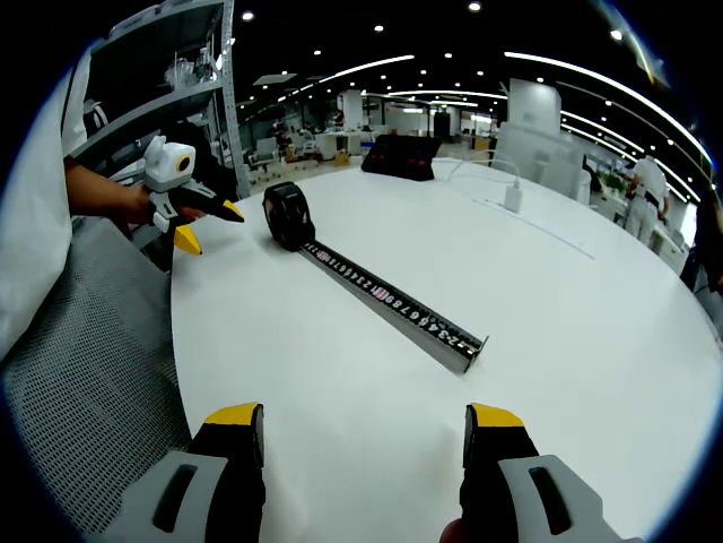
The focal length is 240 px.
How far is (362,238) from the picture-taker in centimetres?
32.3

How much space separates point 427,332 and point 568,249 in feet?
1.054

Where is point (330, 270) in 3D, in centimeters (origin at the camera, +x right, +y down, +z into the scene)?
(-3.8, -1.8, 26.4)

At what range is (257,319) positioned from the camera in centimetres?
20.7

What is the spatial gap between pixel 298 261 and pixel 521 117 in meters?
4.381

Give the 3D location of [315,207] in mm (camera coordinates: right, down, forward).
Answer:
(-94, -154, 440)

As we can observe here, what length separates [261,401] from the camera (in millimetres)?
141

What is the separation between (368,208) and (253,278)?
0.241 meters

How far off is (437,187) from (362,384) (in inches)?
19.86

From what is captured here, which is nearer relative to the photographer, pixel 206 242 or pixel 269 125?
pixel 206 242

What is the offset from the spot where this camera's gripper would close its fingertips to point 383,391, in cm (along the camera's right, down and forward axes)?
(0.8, 0.6, 1.9)

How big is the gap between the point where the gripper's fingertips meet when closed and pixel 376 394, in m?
0.020

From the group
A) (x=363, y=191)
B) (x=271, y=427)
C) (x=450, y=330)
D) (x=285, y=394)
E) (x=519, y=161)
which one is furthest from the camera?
(x=519, y=161)

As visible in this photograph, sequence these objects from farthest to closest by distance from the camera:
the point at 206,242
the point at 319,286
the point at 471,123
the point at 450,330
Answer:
the point at 471,123 > the point at 206,242 > the point at 319,286 > the point at 450,330

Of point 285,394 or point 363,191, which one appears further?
point 363,191

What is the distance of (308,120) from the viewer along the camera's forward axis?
4788 millimetres

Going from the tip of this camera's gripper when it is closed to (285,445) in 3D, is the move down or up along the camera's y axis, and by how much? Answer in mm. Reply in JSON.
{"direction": "down", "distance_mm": 33}

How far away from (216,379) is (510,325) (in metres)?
0.248

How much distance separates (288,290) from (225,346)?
0.294ft

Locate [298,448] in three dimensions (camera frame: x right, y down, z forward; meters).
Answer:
(-0.039, 0.095, 0.115)

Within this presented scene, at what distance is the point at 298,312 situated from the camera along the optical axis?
0.213m

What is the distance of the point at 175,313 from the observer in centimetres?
21.9

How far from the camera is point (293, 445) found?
0.381 ft

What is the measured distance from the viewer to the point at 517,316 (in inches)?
7.36

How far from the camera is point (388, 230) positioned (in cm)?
33.7

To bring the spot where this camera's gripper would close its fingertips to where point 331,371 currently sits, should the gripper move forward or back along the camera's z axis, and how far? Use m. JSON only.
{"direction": "forward", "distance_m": 0.035}

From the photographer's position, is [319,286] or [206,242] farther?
[206,242]
